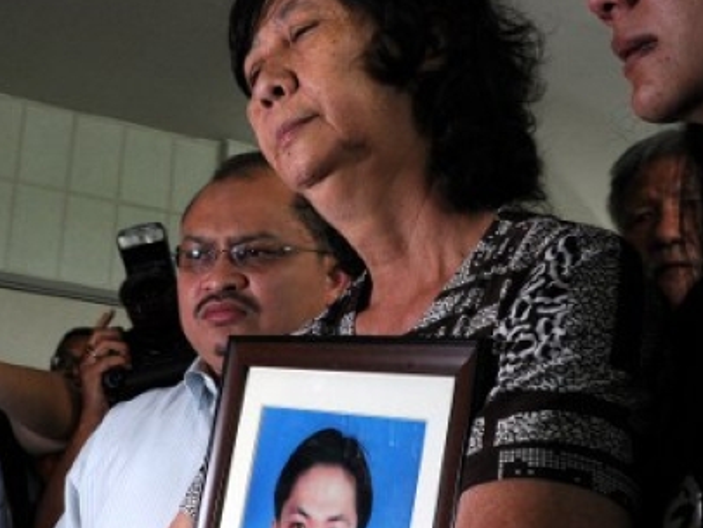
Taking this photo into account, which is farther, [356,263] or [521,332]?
[356,263]

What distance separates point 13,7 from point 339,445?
10.2 ft

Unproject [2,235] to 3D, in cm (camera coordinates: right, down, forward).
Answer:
(-122, -10, 443)

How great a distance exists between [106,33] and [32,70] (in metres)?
0.44

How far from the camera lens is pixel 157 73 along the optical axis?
4.14 metres

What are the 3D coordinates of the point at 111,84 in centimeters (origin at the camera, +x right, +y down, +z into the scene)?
(-80, -60, 426)

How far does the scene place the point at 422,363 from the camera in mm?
827

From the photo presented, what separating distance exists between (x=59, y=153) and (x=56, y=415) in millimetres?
2659

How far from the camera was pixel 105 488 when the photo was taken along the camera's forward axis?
59.8 inches

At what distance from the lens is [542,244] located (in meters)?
0.88

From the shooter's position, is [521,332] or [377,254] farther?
[377,254]

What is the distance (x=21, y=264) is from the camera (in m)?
4.45

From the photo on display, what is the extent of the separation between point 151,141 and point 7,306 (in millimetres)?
805

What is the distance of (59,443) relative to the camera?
205cm

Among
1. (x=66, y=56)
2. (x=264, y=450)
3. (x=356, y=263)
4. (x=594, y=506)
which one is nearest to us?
(x=594, y=506)

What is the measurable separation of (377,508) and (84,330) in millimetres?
2603

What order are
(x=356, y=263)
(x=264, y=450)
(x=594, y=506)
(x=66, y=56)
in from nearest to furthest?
1. (x=594, y=506)
2. (x=264, y=450)
3. (x=356, y=263)
4. (x=66, y=56)

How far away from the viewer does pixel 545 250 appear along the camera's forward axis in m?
0.86

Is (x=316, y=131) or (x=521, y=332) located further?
(x=316, y=131)

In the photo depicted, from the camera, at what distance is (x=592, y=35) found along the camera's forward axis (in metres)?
3.69

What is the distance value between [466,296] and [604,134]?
3.46 meters

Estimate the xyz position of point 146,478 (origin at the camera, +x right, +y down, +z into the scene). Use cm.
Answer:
(-23, 24, 146)

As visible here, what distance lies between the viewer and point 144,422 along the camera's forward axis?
159cm
